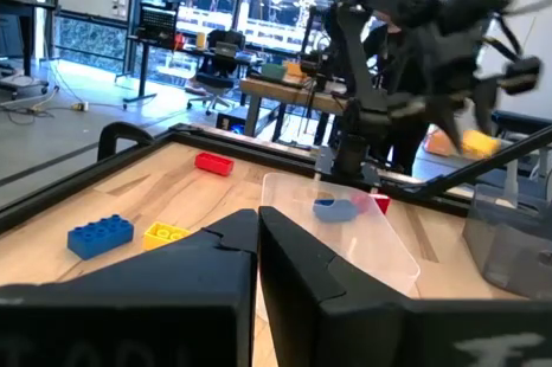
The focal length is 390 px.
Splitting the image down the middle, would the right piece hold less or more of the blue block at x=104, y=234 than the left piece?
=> Less
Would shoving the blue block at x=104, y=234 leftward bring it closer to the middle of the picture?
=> No
